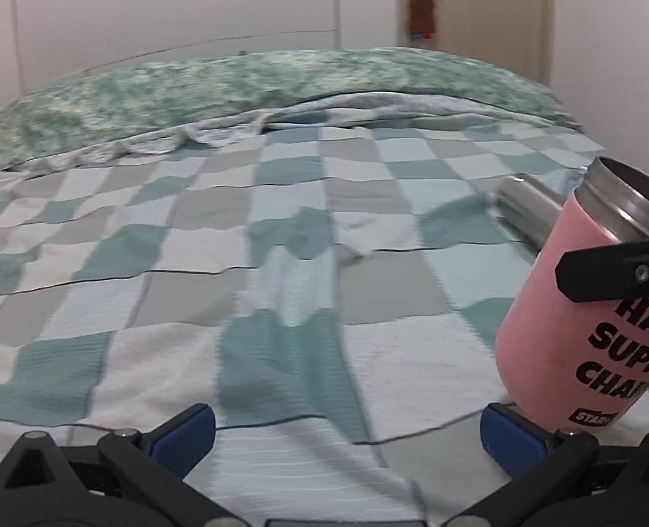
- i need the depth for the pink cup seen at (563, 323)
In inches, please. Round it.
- 5 in
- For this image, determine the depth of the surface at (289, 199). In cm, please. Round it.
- 51 cm
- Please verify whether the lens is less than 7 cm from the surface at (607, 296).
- no
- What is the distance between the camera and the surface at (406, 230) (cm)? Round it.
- 42 cm
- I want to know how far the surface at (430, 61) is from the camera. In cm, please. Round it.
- 92 cm
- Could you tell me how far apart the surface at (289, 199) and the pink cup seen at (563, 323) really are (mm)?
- 406 mm
